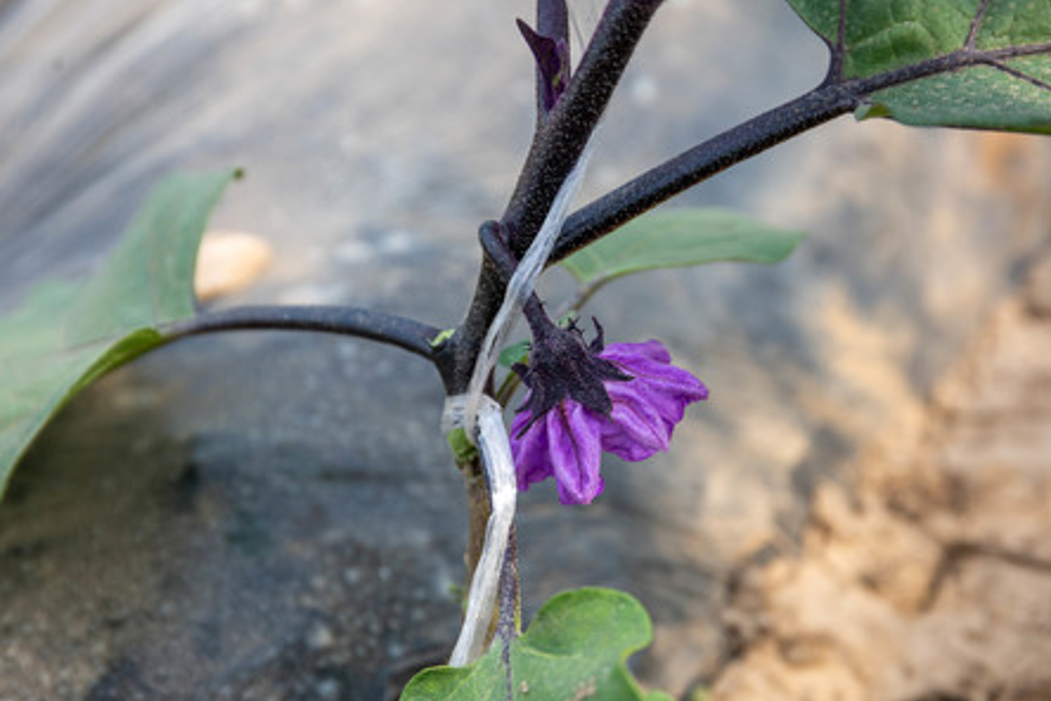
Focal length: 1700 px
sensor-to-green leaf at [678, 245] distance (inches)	18
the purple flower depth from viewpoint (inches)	14
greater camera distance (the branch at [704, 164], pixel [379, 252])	pixel [379, 252]
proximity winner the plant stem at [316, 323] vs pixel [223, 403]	plant stem at [316, 323]
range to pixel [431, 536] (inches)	20
